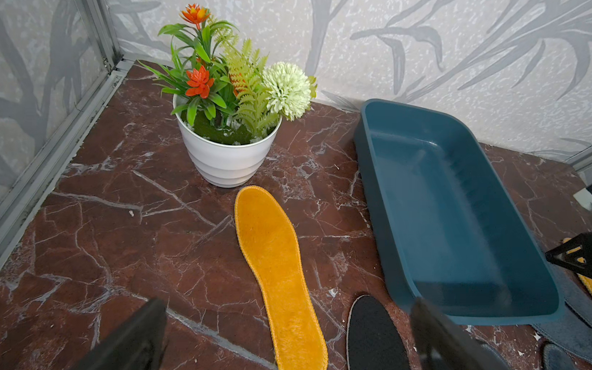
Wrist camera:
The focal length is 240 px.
Query: What's the straight distance from the spot at (132, 30) over to the spot at (211, 37) (centimeters)? A rough figure will do. Leave out the unit.
Result: 31
Query: Please give distance of the spot at (157, 221) from the spot at (159, 122). [centimeters] A rough figure will do. Leave out the unit.
Result: 16
Query: How much distance separates the camera from the spot at (434, 344) (centimeters)? A rough figure will do. Leave out the unit.
Result: 8
Query: What's the length of the vector from the spot at (434, 344) to the spot at (485, 46) (centimeters)? A rough figure will do. Leave out the unit.
Result: 58
